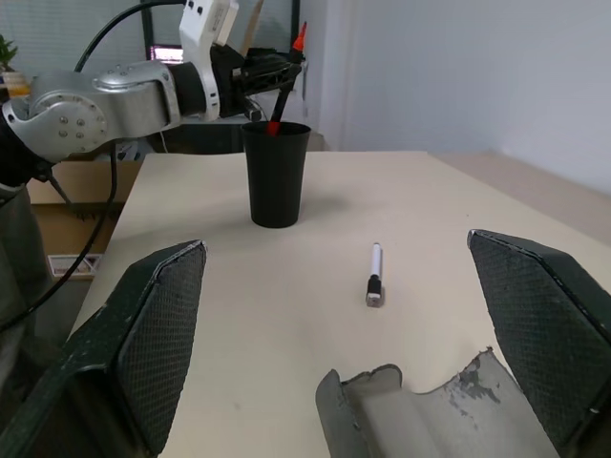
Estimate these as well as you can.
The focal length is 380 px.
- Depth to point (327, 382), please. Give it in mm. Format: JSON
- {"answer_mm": 218}
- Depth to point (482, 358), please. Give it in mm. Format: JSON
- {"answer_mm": 247}
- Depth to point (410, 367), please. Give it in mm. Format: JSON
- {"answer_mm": 273}
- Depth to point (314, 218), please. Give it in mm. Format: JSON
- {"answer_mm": 491}
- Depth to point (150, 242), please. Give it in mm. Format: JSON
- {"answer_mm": 412}
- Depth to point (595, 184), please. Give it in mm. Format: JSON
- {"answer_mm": 682}
